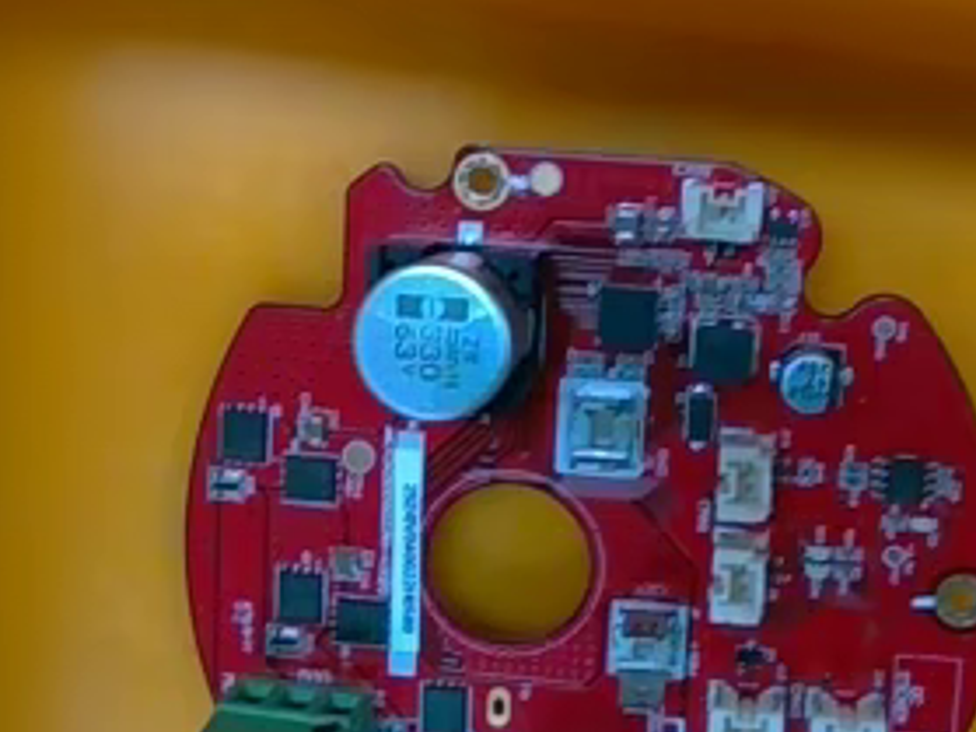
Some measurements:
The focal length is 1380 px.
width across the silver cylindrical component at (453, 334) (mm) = 17
